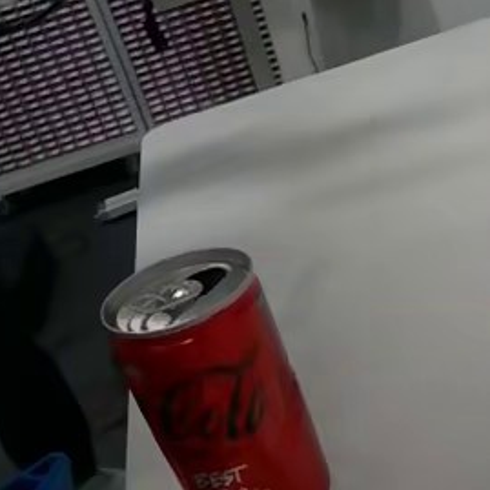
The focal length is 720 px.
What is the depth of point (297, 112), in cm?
77.4
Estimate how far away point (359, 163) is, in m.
0.590
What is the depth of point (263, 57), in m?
3.133
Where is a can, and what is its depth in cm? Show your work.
Location: (219, 399)
Endpoints: (152, 430), (294, 374)
Span in pixels = √((294 − 152)² + (430 − 374)²) = 153 px
True span ≈ 5.1 cm
Distance = focal length × true span ÷ span in pixels = 720 × 5.1 ÷ 153 = 24.0 cm
